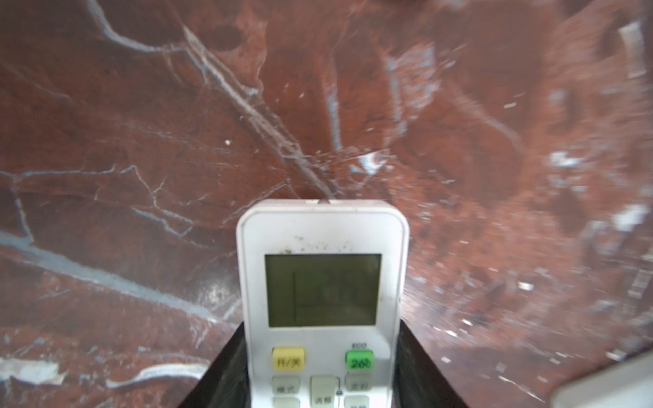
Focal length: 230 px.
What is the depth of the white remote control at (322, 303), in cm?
7.7
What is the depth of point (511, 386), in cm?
15.3
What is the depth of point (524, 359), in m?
0.15
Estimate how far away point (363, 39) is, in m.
0.10
